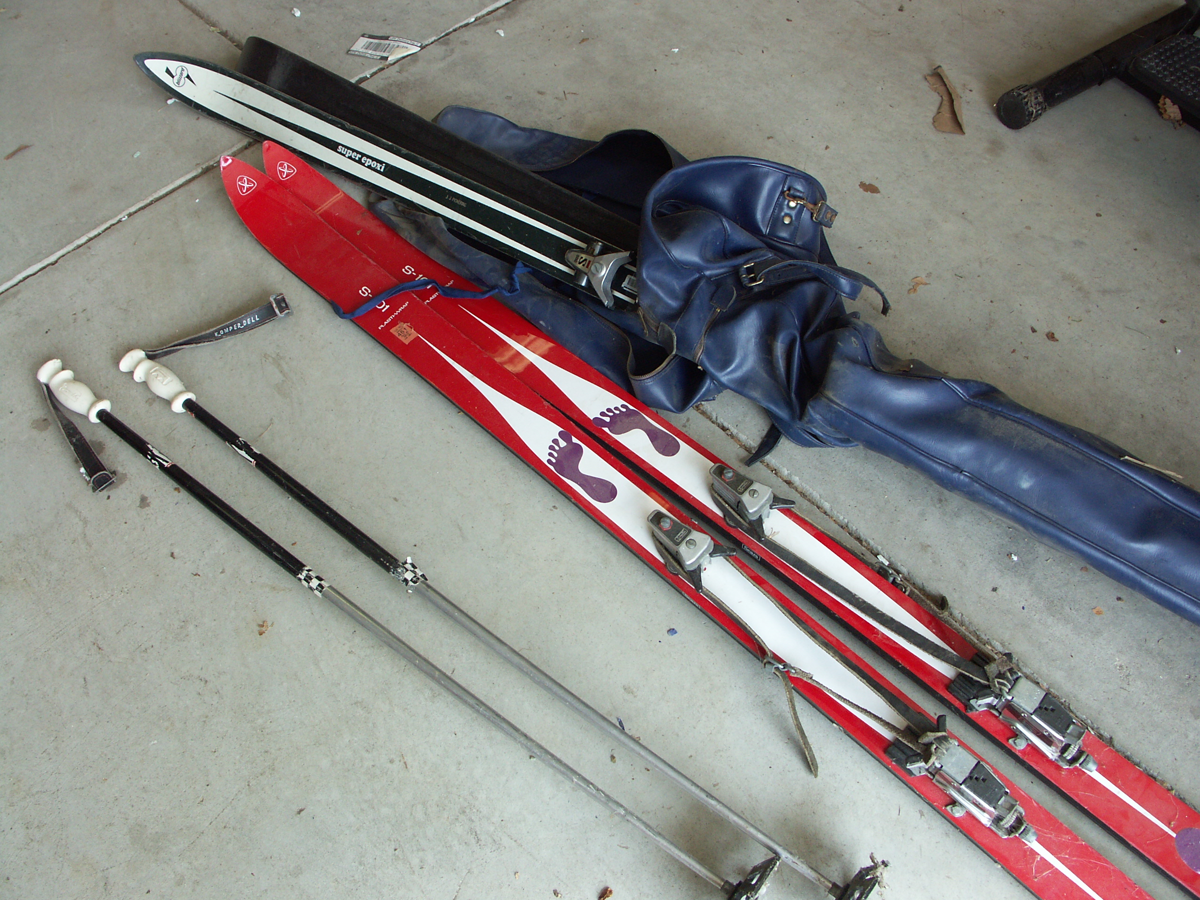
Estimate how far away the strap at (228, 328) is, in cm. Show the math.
Edge pixels: (151, 359), (287, 302)
Actual size ≈ 19.4 cm
Size in the image = √((287 - 151)² + (359 - 302)²) = 147 px
Focal length ≈ 970 px
Distance from the camera = focal length × actual size / size in the image = 970 × 19.4 / 147 = 128.0 cm
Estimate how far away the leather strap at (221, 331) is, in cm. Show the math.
Edge pixels: (150, 359), (287, 302)
Actual size ≈ 19.6 cm
Size in the image = √((287 - 150)² + (359 - 302)²) = 148 px
Distance from the camera = focal length × actual size / size in the image = 970 × 19.6 / 148 = 128.5 cm
